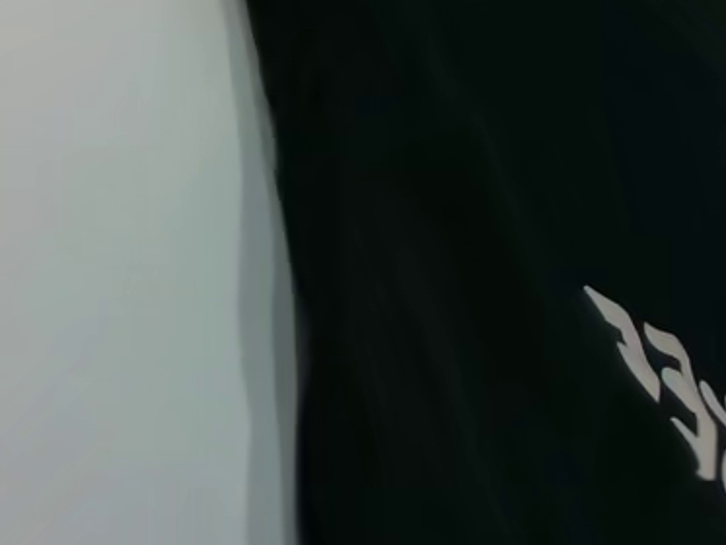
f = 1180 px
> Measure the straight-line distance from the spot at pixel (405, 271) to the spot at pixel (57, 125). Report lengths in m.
Looks like 0.091 m.
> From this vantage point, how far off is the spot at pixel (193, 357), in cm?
It's 22.2 cm away.
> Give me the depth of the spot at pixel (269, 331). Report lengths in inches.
Its depth is about 9.6 in.
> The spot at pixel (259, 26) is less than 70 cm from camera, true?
Yes.
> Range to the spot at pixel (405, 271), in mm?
Its depth is about 275 mm.
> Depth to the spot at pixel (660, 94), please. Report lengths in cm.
About 54.2 cm from the camera.
